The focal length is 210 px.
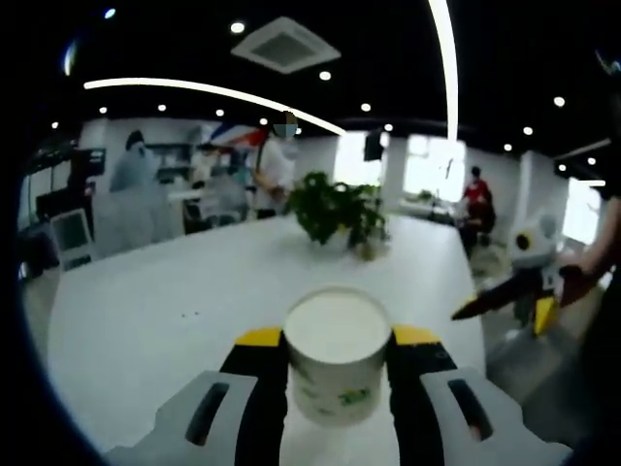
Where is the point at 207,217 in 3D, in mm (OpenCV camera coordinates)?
(-1541, -258, 2227)

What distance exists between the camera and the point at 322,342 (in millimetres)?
82

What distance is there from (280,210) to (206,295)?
1.026 meters

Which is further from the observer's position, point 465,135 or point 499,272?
point 465,135

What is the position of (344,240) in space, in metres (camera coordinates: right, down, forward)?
(0.053, 0.006, 0.795)

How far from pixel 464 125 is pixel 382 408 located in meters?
5.180

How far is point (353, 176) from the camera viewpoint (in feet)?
17.601

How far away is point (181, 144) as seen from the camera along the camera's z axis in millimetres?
3438

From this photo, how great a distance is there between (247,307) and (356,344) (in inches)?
16.55

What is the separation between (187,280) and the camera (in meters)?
0.488

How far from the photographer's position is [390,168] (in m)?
4.981

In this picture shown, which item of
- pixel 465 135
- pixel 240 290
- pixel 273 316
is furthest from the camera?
pixel 465 135

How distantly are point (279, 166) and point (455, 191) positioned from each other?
4.431 metres

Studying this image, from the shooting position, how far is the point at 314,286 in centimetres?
56.2

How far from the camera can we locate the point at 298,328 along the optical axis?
0.089 metres

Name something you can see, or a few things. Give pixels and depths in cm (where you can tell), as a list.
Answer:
- potted plant [337, 208]: 67.7 cm
- white table [155, 312]

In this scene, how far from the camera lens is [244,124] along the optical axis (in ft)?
15.372

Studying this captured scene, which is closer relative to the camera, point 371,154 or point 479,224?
point 371,154
